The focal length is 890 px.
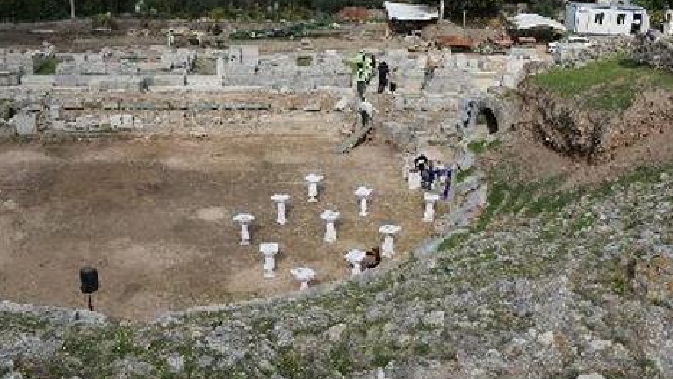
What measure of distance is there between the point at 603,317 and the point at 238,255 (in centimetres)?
1051

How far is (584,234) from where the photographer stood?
16.4 meters

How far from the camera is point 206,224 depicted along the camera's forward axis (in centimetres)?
2344

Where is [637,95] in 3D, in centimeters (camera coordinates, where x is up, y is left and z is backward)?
(224, -722, -2141)

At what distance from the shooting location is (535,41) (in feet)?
186

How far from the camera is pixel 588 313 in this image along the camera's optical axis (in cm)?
1307

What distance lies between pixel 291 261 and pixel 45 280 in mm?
5578

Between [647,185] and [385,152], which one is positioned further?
[385,152]

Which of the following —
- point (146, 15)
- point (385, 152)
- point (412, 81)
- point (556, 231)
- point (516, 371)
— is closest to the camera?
point (516, 371)

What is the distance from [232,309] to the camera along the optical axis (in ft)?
53.1

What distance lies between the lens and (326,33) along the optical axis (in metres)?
56.6

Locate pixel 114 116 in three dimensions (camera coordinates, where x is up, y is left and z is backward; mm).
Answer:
(2632, 7966, -32350)

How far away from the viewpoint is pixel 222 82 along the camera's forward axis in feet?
116

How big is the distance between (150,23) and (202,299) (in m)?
43.7

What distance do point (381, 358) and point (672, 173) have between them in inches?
352

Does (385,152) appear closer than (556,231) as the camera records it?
No

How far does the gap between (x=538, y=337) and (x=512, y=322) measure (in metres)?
0.64

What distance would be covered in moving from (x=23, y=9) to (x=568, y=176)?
162ft

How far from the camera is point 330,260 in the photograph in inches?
839

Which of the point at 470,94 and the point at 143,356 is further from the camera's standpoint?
the point at 470,94

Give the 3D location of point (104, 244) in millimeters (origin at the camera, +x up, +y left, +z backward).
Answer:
(-1351, 5708, -22074)

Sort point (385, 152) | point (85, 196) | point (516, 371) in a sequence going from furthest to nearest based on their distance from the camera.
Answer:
point (385, 152) > point (85, 196) > point (516, 371)

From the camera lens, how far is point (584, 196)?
62.3 feet
